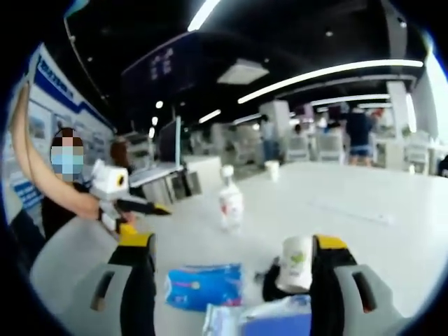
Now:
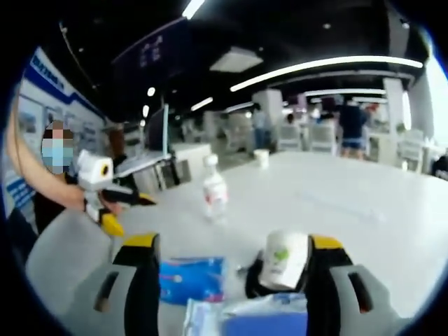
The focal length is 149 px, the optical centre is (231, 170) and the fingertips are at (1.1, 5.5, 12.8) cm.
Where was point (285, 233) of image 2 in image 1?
[300, 238]
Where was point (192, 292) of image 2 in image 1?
[211, 297]
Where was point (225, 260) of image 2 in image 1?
[242, 267]
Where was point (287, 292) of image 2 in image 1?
[303, 294]
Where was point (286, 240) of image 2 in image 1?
[302, 245]
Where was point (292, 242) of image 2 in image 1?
[307, 246]
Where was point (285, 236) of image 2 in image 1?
[300, 241]
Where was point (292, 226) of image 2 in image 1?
[305, 232]
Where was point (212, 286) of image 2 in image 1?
[230, 291]
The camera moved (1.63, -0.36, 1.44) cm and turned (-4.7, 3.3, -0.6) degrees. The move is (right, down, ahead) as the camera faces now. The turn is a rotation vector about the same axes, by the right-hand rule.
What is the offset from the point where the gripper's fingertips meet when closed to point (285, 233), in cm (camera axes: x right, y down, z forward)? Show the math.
Same point in image 1: (300, 238)
Lens distortion: too large to triangulate
Estimated depth ≈ 20.1 cm
Right of the camera ≈ 8.2 cm
Down from the camera ≈ 9.5 cm
From the fingertips = (right, down, depth) − fingertips = (8.2, 9.5, 20.1) − (1.1, 5.5, 12.8) = (7.1, 4.0, 7.3) cm
Would the fingertips close on that exact spot? no
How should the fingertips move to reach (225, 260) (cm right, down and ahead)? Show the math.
Same point in image 1: (242, 267)
Lens distortion: too large to triangulate
Estimated depth ≈ 24.5 cm
Right of the camera ≈ -1.0 cm
Down from the camera ≈ 17.0 cm
From the fingertips = (right, down, depth) − fingertips = (-1.0, 17.0, 24.5) − (1.1, 5.5, 12.8) = (-2.1, 11.5, 11.7) cm
Would the fingertips close on that exact spot? no
